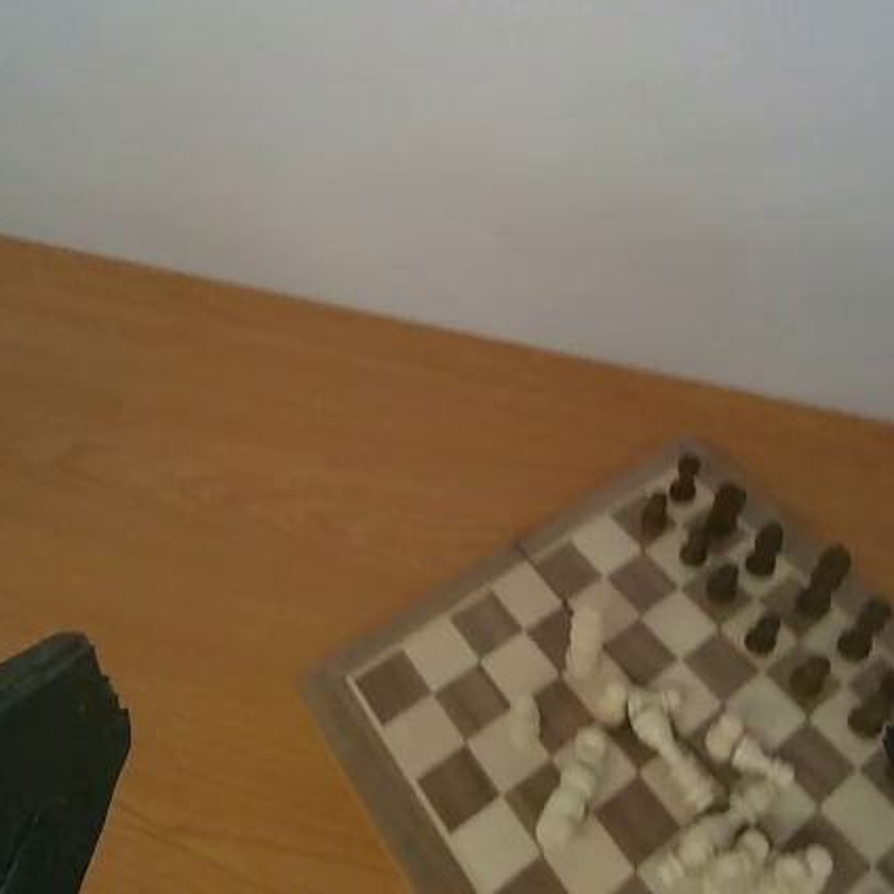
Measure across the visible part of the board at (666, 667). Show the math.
Actual size ≈ 30.7 cm
Edge pixels: (319, 667), (890, 667)
Size in pixels = 890 - 319 = 571 px
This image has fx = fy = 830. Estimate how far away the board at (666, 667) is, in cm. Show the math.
Depth = focal length · actual size / size in pixels = 830 · 30.7 / 571 = 44.6 cm
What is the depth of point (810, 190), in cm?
47.3
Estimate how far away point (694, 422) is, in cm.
58.5
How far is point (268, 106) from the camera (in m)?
0.543
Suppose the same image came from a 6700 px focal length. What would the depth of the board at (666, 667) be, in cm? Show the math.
Depth = focal length · actual size / size in pixels = 6700 · 30.7 / 571 = 360.2 cm
